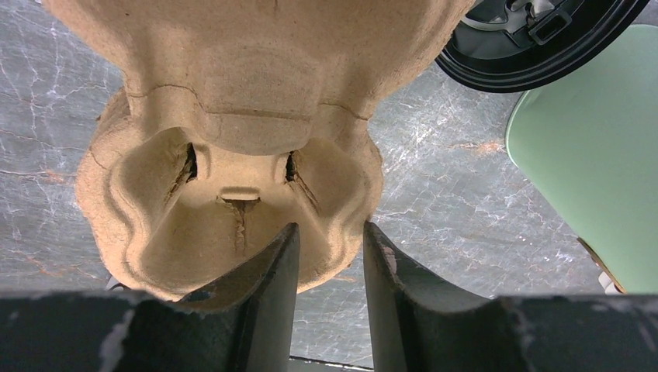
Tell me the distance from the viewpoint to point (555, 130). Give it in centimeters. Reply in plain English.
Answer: The camera is separated from point (555, 130) by 18.1 centimetres.
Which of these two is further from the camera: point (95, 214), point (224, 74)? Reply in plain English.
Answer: Depth comparison of point (95, 214) and point (224, 74): the farther is point (95, 214).
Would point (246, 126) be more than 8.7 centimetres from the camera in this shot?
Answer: Yes.
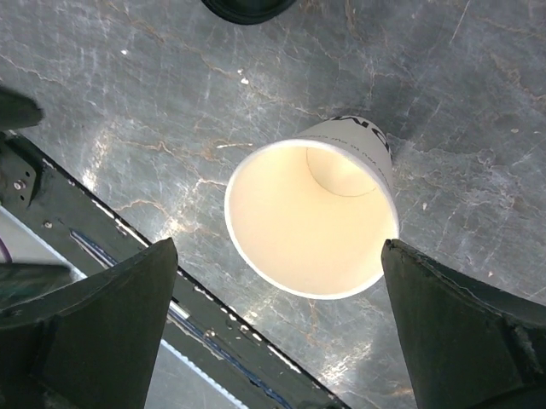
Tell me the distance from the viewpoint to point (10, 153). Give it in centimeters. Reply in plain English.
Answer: The camera is separated from point (10, 153) by 40.3 centimetres.
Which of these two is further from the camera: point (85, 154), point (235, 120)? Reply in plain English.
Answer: Depth comparison of point (85, 154) and point (235, 120): the farther is point (85, 154).
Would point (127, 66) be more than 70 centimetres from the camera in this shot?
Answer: No.
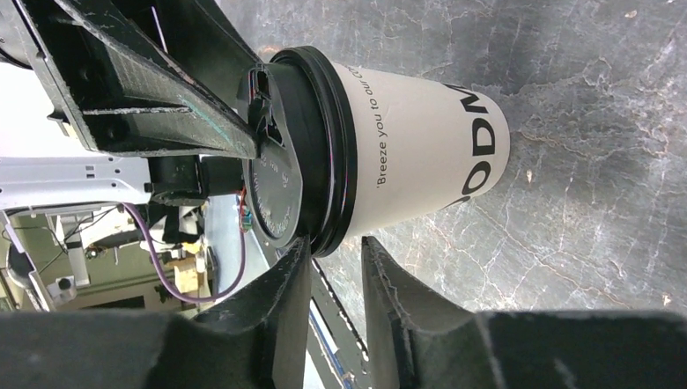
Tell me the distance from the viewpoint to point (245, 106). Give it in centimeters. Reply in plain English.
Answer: The camera is separated from point (245, 106) by 17.7 centimetres.
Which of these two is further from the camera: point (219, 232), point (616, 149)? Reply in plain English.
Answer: Depth comparison of point (219, 232) and point (616, 149): the farther is point (219, 232).
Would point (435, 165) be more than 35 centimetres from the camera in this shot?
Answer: No.
